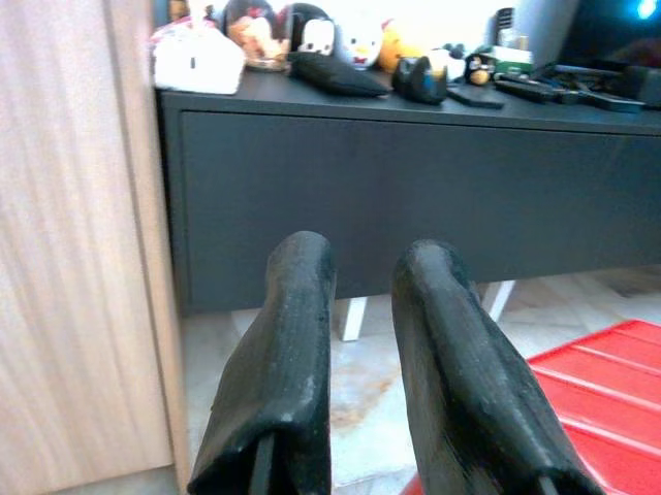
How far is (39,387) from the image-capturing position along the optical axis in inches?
17.28

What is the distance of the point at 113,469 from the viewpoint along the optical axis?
55.9cm

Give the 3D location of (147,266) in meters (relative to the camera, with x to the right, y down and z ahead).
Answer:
(-0.180, 0.019, 0.399)

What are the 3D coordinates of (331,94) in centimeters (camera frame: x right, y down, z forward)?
(-0.7, -22.1, 60.8)

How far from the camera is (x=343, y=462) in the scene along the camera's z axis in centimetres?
73.6

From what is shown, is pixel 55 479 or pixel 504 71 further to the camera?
pixel 504 71

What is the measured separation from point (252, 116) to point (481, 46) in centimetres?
72.9

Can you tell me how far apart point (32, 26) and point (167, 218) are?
30.8 cm

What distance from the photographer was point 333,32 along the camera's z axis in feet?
2.586

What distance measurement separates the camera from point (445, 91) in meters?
0.668

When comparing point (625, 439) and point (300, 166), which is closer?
point (625, 439)

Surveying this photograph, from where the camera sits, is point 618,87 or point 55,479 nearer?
point 55,479

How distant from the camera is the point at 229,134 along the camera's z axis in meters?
0.522

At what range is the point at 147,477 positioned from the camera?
653 millimetres

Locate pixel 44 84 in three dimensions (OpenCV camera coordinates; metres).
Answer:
(-0.204, -0.114, 0.291)

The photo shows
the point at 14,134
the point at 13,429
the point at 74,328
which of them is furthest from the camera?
the point at 13,429

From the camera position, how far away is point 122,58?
297 mm

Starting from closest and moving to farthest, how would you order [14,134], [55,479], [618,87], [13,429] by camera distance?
[14,134], [13,429], [55,479], [618,87]

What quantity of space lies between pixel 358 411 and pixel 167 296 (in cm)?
51.9

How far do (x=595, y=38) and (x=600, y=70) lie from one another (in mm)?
78

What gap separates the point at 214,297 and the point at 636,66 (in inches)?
40.42

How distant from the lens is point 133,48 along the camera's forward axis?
30.1 cm
